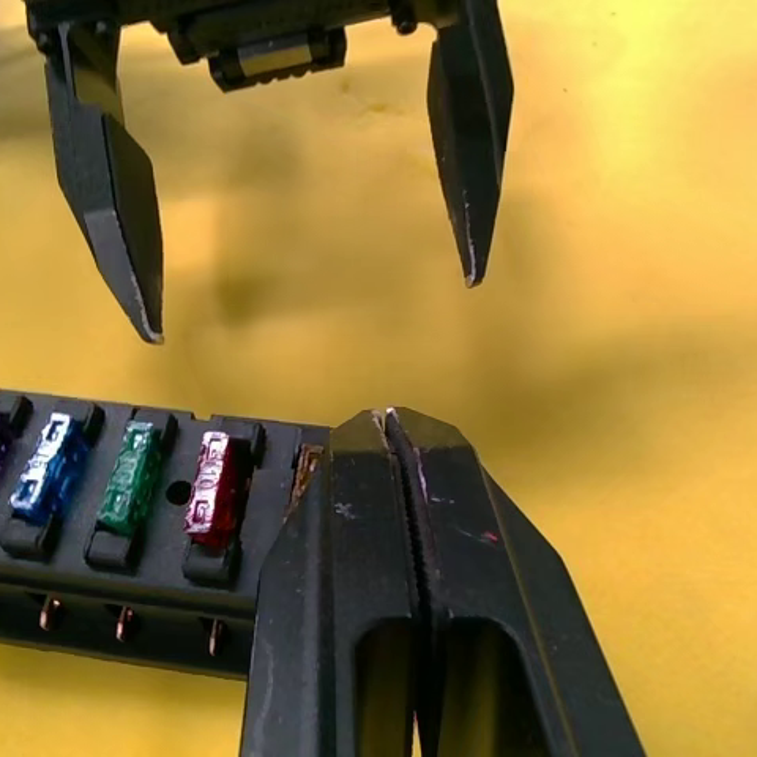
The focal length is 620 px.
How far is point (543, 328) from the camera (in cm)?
15.7
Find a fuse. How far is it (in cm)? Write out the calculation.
Position in the image: (137, 464)
Edge pixels: (116, 531), (151, 425)
Apparent size = sqrt((151 - 116)^2 + (531 - 425)^2) = 112 px
True size ≈ 2.1 cm
Distance from the camera = focal length * true size / apparent size = 620 * 2.1 / 112 = 11.6 cm
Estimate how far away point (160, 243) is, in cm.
15.1
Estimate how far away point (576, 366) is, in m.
0.151
